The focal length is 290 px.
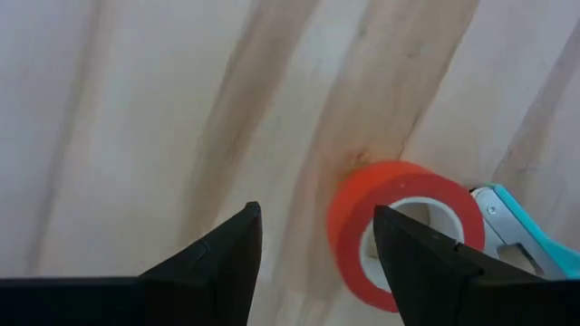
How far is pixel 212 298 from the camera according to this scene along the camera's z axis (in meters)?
0.059

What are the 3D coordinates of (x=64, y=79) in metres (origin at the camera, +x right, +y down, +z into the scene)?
(-0.093, -0.036, 0.119)

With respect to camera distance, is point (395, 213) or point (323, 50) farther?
point (323, 50)

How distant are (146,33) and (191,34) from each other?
1.8cm

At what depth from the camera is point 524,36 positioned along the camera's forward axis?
0.127 m

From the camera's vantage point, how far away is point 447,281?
0.210 ft

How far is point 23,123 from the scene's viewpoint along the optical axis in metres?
0.121

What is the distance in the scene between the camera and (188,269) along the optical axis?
0.061 metres

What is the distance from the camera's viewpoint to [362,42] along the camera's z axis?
0.124 meters

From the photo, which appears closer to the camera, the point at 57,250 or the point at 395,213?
the point at 395,213

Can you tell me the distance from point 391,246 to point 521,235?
0.083m

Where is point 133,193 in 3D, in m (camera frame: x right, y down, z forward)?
(-0.071, 0.012, 0.131)

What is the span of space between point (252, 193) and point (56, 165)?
8.6 centimetres

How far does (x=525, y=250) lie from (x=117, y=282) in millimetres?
160

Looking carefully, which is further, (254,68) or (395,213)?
(254,68)

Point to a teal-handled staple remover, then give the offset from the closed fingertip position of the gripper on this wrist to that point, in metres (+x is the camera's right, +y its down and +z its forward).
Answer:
(516, 237), offset (0.091, 0.013, 0.021)

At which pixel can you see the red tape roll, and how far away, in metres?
(359, 206), 0.115 metres

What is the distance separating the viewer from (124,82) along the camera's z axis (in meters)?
0.121

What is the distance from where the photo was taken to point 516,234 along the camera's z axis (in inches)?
5.14
